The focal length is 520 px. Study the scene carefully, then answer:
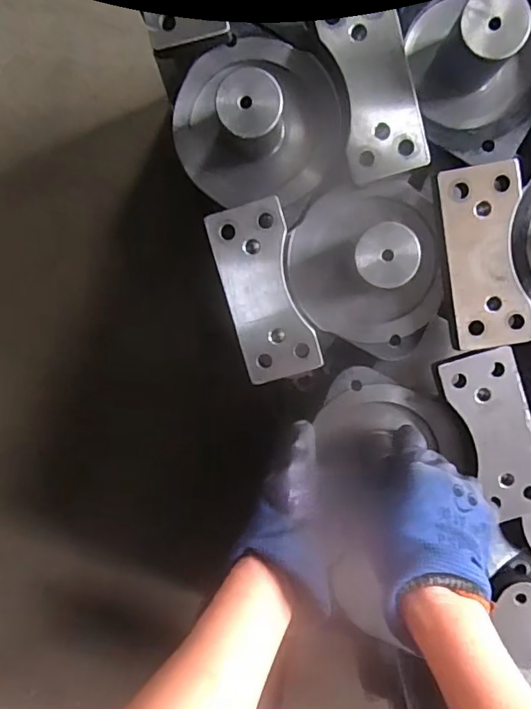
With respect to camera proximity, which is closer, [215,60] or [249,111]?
[249,111]

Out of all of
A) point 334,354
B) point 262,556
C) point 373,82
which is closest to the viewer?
point 262,556

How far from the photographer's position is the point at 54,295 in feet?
3.793

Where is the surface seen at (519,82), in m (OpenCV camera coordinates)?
(0.214, -0.228, 0.437)

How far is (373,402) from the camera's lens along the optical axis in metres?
0.461

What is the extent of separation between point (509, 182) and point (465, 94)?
0.318ft

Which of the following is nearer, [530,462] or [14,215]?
[530,462]

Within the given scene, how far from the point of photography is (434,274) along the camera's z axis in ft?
1.452

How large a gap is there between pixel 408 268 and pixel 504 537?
0.972 feet

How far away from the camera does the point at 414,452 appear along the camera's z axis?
385 millimetres

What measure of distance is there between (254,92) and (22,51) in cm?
68.0

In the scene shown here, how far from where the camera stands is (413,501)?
354 mm

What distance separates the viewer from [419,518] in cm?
34.7

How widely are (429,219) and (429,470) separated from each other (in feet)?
0.688

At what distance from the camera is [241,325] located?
0.428 m

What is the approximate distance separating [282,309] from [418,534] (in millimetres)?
197

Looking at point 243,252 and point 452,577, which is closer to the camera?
point 452,577

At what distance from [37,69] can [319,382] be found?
749 millimetres

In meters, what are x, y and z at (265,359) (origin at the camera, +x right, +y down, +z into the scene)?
(0.000, 0.004, 0.435)

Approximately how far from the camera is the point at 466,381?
1.411ft

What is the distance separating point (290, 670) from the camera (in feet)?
3.389

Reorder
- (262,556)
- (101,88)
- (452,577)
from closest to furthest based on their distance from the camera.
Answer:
(452,577), (262,556), (101,88)

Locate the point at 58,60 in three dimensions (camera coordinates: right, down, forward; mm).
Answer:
(-341, -484, 856)
